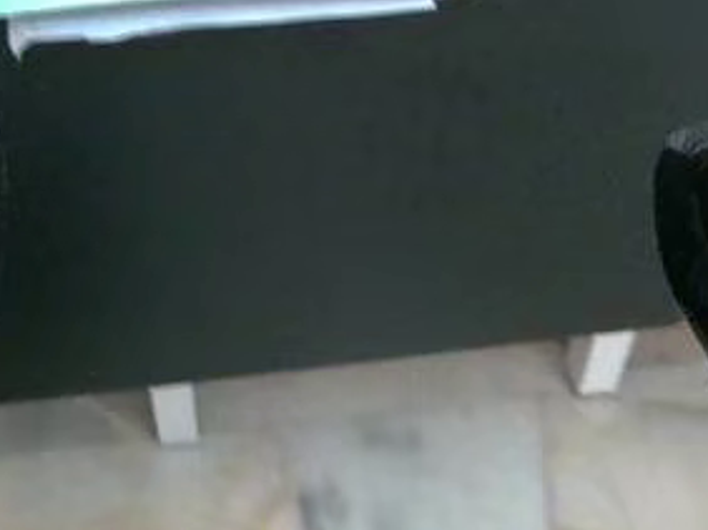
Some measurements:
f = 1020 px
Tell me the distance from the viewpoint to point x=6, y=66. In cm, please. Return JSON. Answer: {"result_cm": 52.1}
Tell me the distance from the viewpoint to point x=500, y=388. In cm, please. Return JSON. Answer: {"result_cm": 103.3}
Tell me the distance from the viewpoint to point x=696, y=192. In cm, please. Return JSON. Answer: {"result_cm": 9.7}
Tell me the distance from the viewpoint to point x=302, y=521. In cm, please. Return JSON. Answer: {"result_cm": 93.1}
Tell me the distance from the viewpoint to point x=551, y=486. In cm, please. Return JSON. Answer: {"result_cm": 96.7}
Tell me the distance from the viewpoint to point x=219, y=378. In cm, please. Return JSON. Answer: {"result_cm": 74.7}
